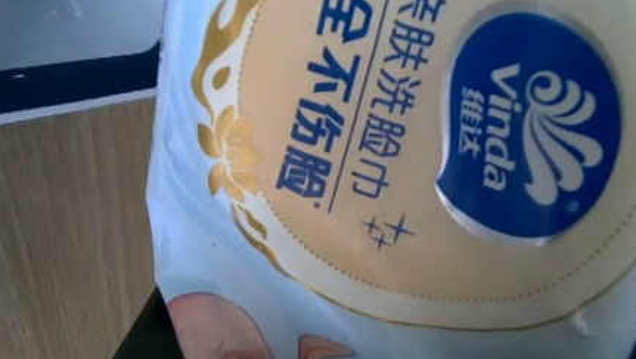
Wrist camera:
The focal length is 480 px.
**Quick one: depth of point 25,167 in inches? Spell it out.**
eight inches

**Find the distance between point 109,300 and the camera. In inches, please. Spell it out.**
ten inches

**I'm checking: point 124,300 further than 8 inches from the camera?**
yep

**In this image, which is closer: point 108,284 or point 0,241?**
point 0,241

